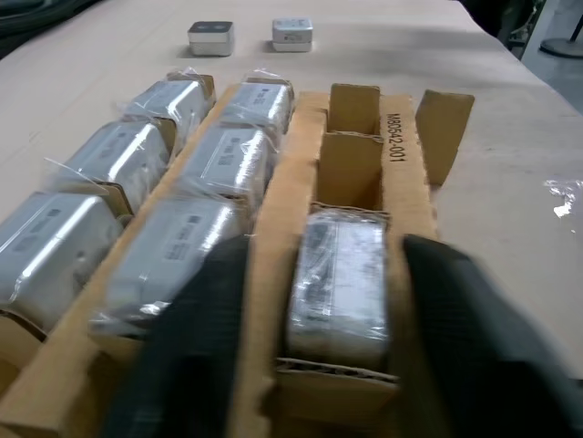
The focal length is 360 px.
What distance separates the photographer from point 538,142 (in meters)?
0.23

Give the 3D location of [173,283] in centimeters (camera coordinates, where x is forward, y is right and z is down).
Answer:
(8.7, -2.8, 1.5)

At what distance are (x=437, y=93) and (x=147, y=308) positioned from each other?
0.498 ft

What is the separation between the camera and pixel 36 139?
0.769ft

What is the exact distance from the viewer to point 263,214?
12.4 cm

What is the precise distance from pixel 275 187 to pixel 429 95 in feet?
0.29

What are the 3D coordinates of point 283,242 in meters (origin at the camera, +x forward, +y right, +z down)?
(0.112, -0.002, 0.007)

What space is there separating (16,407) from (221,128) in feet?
0.36

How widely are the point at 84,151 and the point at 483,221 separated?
0.589ft

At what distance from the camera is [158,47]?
371 mm

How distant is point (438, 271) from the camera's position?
86 mm

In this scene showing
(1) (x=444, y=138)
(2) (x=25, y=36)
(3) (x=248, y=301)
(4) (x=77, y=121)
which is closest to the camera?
(3) (x=248, y=301)

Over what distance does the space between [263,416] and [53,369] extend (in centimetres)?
5.2

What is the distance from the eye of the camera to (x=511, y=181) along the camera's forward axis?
0.649ft

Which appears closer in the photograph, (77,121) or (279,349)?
(279,349)

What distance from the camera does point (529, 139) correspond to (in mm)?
232

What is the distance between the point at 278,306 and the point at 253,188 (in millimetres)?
45

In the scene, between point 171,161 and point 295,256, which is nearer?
point 295,256

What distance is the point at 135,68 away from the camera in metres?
0.33

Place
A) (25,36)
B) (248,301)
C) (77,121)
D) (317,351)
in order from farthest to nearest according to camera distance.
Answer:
(25,36) > (77,121) > (248,301) > (317,351)

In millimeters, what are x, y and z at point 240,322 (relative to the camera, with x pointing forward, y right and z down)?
(85, -12, 24)

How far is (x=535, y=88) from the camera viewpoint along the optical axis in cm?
29.4

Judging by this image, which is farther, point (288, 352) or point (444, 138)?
point (444, 138)
